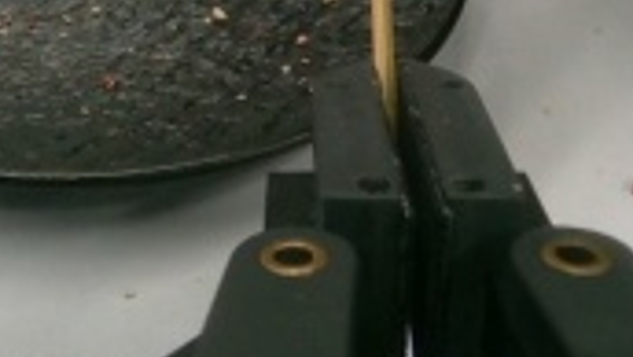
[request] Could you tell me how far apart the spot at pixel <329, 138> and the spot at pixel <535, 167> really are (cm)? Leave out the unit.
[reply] 13.3
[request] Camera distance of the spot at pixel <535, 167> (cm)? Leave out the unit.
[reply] 21.0
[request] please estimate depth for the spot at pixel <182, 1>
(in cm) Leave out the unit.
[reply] 22.4
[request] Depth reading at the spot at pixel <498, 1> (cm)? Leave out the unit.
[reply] 25.5
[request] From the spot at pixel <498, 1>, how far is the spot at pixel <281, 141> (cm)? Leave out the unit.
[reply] 11.2
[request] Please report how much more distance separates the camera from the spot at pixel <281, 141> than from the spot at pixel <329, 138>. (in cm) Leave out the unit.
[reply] 8.9
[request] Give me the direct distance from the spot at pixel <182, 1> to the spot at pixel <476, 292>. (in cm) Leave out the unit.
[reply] 16.6
